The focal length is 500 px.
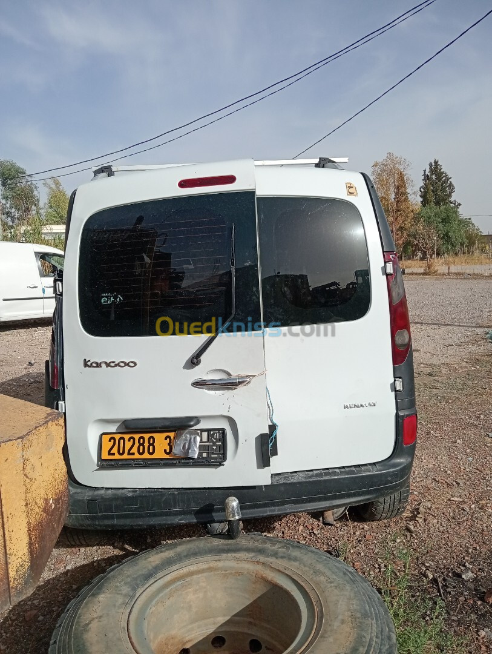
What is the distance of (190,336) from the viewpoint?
2436 mm

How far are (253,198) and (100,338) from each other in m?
1.04

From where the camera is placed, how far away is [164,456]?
248 centimetres

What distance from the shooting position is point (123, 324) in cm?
250

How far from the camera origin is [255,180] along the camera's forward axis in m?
2.51

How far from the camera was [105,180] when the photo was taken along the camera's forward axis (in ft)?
8.53

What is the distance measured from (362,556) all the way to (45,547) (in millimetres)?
1716

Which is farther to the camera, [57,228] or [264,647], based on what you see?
[57,228]

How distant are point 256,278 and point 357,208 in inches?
26.3

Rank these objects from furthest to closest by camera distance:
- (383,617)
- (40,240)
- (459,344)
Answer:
(40,240) → (459,344) → (383,617)

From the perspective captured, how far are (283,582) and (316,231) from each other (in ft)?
5.38

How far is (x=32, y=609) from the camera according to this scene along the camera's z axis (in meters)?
2.50

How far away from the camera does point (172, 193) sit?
2.50 meters

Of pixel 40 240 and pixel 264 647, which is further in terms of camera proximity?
pixel 40 240

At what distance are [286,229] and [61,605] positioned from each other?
2.21 m

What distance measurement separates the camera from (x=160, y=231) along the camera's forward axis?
251 centimetres

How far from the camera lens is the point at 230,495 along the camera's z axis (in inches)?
97.0

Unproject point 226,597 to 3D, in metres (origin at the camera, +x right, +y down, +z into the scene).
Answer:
(-0.08, 1.19, 2.20)

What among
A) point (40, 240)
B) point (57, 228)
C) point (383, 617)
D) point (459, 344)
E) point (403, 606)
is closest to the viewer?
point (383, 617)

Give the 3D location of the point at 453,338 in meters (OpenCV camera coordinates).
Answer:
(4.04, 0.22, 9.77)

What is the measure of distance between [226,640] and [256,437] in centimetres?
88

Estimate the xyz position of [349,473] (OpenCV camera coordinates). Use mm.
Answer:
(525, 744, 2545)

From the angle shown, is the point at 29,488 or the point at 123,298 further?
the point at 123,298
